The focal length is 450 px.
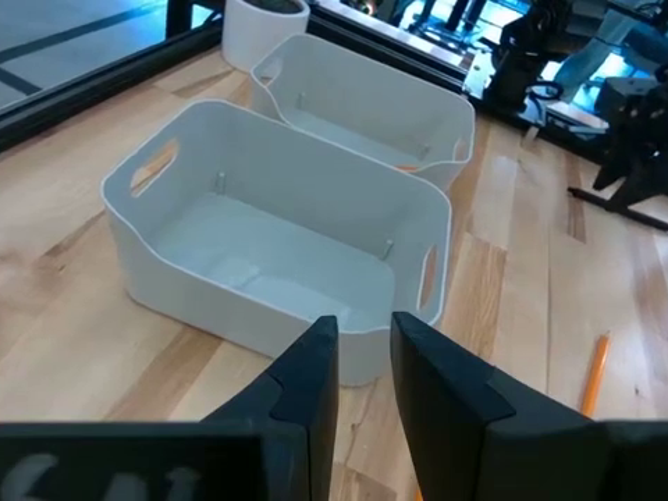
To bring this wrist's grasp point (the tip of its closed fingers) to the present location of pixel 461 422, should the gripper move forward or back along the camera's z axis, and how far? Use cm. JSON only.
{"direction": "back", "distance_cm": 4.4}

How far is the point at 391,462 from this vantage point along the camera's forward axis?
0.261 metres

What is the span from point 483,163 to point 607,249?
165 mm

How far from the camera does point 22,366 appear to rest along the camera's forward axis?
9.26 inches

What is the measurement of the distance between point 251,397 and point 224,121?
294 mm

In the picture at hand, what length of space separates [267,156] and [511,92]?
0.443 m

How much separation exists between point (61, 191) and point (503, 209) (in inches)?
16.38

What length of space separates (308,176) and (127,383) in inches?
7.52

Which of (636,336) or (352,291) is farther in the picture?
(636,336)

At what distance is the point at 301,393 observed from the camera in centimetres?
6.6

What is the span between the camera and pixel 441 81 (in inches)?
25.84

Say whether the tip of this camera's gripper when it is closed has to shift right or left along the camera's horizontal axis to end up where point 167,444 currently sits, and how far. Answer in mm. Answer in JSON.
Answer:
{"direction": "left", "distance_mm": 20}

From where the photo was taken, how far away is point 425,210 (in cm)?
34.1

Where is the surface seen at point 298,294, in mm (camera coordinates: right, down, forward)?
(-26, 32, 324)

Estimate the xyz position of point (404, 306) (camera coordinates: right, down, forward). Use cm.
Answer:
(5.2, 4.2, 33.5)

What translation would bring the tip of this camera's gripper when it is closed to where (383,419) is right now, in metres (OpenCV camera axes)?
(0.024, 0.084, 0.169)

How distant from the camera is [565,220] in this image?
20.13 inches

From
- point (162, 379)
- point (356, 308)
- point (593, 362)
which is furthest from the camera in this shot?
point (593, 362)

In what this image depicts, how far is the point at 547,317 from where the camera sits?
15.36 inches

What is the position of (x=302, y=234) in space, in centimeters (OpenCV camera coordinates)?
(-2.6, -1.3, 37.0)

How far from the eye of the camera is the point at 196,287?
0.251 meters

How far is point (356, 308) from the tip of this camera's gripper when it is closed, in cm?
22.4

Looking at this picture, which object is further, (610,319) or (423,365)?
(610,319)

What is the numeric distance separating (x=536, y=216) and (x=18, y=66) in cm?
207.4

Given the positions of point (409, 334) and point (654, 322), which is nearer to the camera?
point (409, 334)

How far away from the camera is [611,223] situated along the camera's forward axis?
0.538 metres

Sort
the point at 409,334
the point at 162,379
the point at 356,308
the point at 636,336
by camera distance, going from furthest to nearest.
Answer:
the point at 636,336 → the point at 356,308 → the point at 162,379 → the point at 409,334
